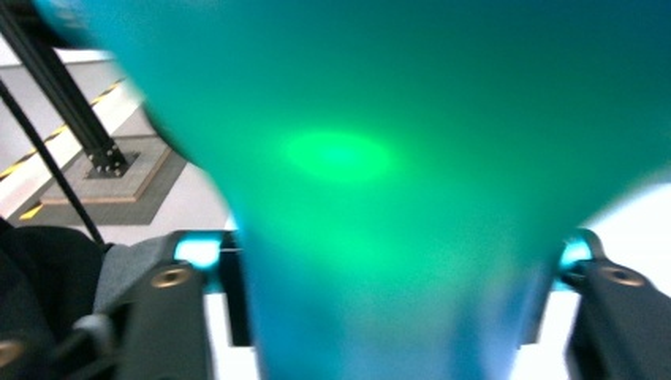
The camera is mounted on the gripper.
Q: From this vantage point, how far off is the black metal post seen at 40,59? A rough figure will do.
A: 1.08 meters
